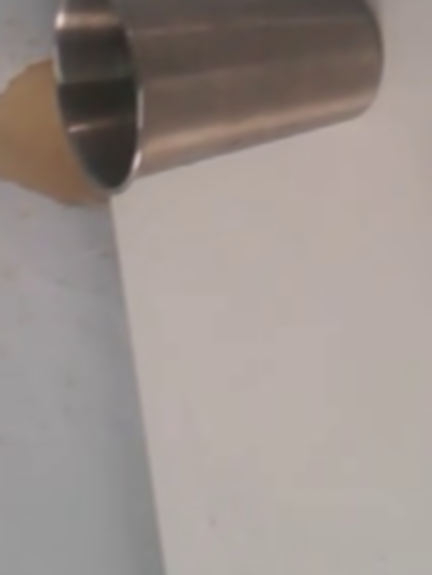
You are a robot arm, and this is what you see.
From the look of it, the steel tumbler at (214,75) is 38.3 centimeters from the camera.
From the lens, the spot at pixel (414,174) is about 43.2 centimeters away.
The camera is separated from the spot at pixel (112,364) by 81.6 centimeters.
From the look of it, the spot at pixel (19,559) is 79.0 centimeters from the camera.
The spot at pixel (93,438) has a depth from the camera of 81.4 centimeters.
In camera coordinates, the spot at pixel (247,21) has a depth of 39.7 centimeters.
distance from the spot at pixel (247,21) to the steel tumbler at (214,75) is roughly 3.2 centimeters
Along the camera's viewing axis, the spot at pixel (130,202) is 71.8 centimeters out.
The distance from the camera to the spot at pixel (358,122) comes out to 45.9 centimeters.
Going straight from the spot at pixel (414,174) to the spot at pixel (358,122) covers 4.4 centimeters.
